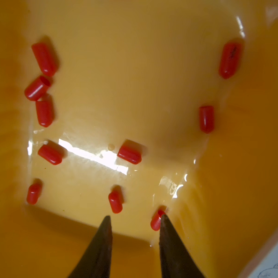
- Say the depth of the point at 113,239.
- Maybe 15.7 cm.
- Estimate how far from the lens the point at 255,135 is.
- 8.8 cm or so.
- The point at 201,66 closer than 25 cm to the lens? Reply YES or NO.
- YES
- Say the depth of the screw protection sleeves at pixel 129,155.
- It's roughly 12.2 cm from the lens.
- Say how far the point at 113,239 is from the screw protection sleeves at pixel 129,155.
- Straight line: 9.0 cm.
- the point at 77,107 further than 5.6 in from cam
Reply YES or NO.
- NO
